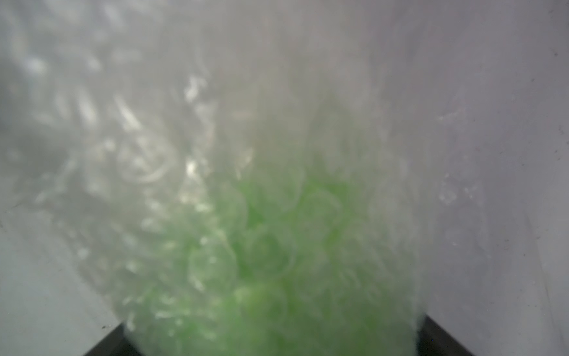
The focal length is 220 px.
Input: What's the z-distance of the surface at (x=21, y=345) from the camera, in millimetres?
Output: 114mm
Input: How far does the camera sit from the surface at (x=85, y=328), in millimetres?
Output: 121mm
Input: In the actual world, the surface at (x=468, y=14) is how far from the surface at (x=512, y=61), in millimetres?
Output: 47mm
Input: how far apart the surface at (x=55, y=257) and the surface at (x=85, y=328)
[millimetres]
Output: 43mm
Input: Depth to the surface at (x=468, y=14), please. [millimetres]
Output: 140mm
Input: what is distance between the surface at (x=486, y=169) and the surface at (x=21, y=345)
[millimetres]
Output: 311mm
